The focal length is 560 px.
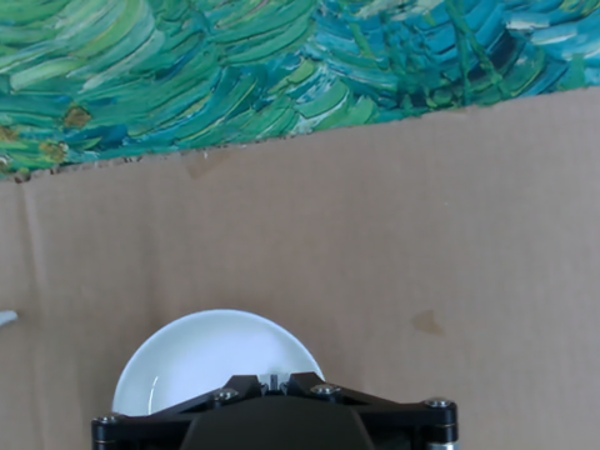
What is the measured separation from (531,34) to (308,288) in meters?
0.178

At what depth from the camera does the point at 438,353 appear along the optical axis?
294 mm

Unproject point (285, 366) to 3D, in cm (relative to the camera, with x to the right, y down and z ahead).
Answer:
(-0.7, 7.0, 27.7)

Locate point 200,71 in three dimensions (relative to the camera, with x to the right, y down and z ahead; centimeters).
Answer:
(-5.1, -7.9, 29.2)

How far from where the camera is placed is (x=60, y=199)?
0.926 ft

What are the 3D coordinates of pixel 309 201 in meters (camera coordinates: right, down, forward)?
(0.005, -0.012, 0.291)

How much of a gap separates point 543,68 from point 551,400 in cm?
17.4

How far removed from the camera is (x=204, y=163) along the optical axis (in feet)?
0.944

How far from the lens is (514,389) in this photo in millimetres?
296

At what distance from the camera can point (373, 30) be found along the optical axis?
0.978 ft

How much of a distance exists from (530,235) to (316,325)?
0.395ft

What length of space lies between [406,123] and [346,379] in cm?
13.6

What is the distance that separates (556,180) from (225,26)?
0.190 m

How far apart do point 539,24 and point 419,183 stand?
0.106 meters

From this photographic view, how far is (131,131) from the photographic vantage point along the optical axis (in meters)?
0.290

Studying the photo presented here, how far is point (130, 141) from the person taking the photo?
0.290 m

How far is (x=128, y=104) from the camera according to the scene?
0.943 ft

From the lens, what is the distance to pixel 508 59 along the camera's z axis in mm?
303
